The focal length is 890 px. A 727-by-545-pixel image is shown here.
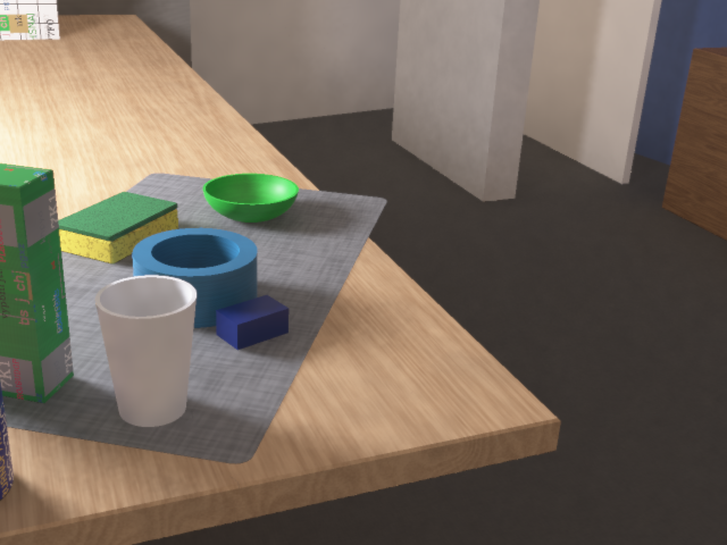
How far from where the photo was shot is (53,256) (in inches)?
24.45

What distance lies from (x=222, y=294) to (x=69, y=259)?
0.207 m

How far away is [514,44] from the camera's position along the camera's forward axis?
2.760 meters

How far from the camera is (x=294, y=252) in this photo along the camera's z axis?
2.976 ft

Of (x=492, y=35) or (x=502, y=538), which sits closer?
(x=502, y=538)

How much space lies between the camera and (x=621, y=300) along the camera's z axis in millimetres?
2315

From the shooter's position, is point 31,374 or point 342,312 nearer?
point 31,374

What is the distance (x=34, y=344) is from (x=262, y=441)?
172 millimetres

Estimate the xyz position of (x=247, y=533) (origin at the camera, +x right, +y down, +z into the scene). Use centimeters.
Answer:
(-18.8, 42.2, 144.3)

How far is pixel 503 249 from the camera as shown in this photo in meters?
2.594

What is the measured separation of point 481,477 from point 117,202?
935 millimetres

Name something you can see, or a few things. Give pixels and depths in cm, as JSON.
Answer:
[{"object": "bowl", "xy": [250, 193], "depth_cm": 102.8}, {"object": "cup", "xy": [148, 345], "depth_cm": 58.3}, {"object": "sponge", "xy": [116, 226], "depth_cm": 86.8}, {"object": "block", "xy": [252, 321], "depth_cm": 72.0}]

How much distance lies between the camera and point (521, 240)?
2.665m

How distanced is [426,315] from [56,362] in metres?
0.317

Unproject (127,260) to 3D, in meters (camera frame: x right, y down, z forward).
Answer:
(-0.230, -0.012, 0.869)

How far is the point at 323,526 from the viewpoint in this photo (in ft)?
4.813

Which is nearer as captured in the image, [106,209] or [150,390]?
[150,390]

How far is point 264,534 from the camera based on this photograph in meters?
1.443
